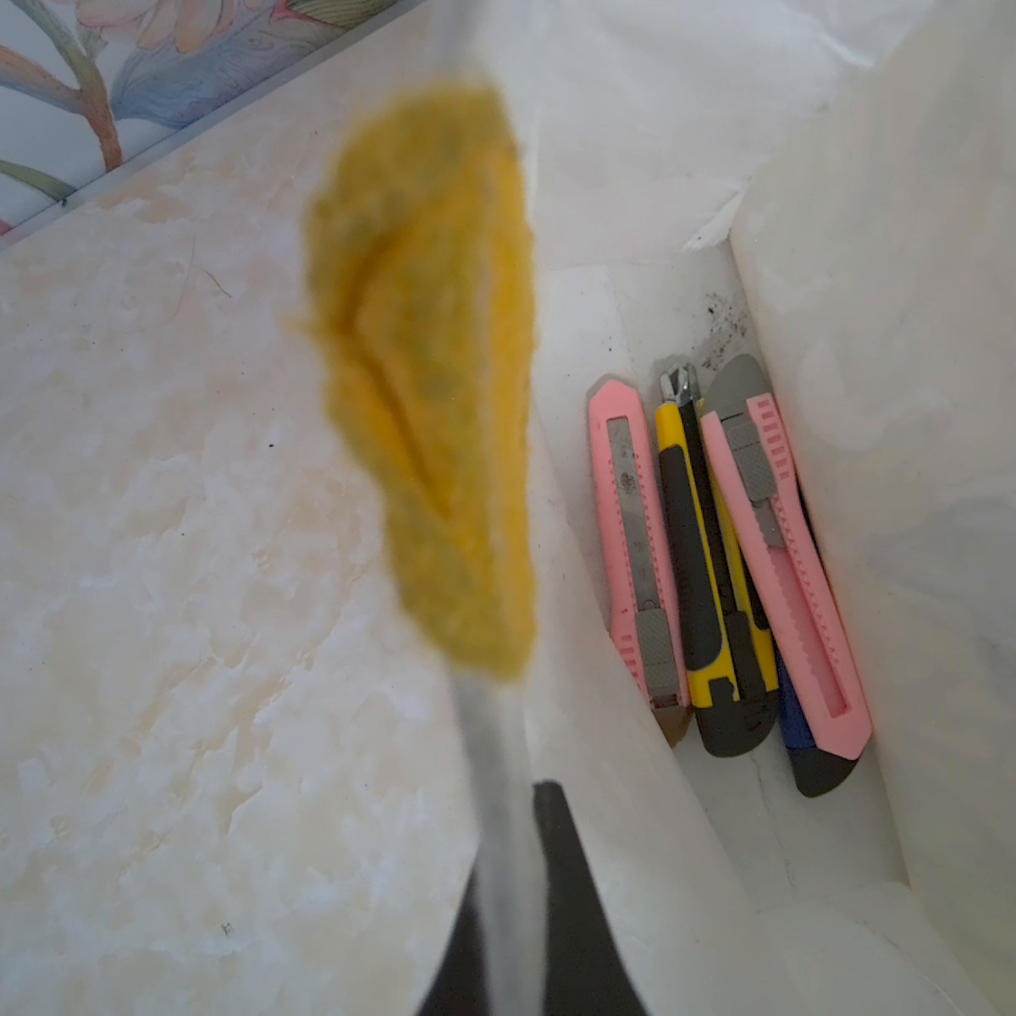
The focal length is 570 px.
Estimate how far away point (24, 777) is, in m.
0.27
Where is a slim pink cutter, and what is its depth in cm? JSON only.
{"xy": [746, 435], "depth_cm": 24.9}
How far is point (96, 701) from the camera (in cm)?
27.3
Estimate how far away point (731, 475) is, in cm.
24.7
